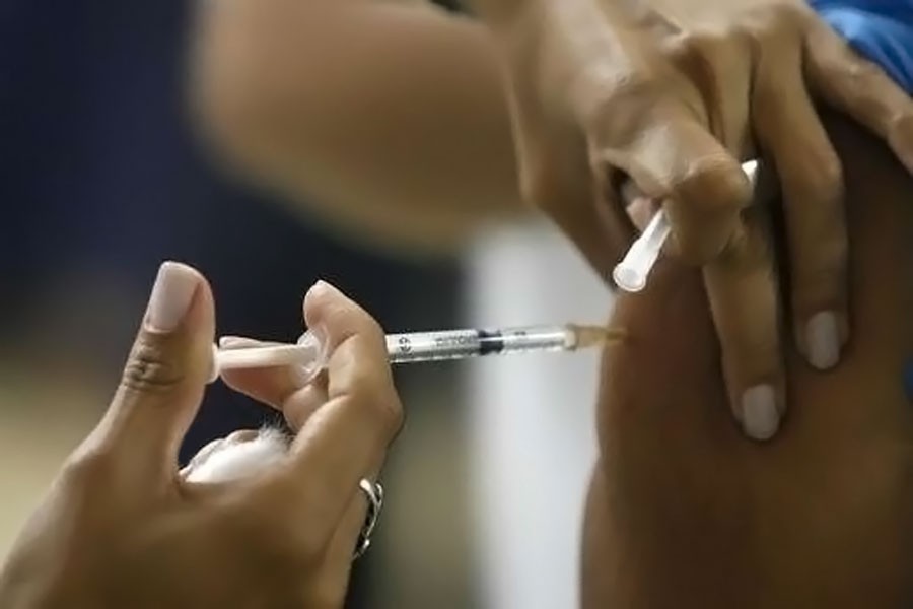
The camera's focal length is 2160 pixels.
<question>how far apart the transparent needle cap at pixel (x=653, y=246) and the syringe at pixel (x=423, y=348)
Answer in a sentence.</question>
<answer>In the real scene, the transparent needle cap at pixel (x=653, y=246) and the syringe at pixel (x=423, y=348) are separated by 3.1 in, point to point.</answer>
<question>Can you estimate how wide the syringe barrel actually is? Answer in a sentence.</question>
<answer>Width-wise, the syringe barrel comes in at 0.3 in.</answer>
<question>How much length does the transparent needle cap at pixel (x=653, y=246) have? Answer in a sentence.</question>
<answer>In the real world, the longest dimension of the transparent needle cap at pixel (x=653, y=246) is about 1.9 in.</answer>
<question>Estimate the actual length of the silver ring on finger. Answer in a sentence.</question>
<answer>Measured along its longest side, the silver ring on finger is about 0.7 in.</answer>
<question>Can you estimate how long the syringe at pixel (x=423, y=348) is? Answer in a sentence.</question>
<answer>The true length of the syringe at pixel (x=423, y=348), not its pixel size, is 4.6 in.</answer>
<question>Confirm or deny: the transparent needle cap at pixel (x=653, y=246) is wider than 0.7 in. Yes or no?</question>
<answer>No</answer>
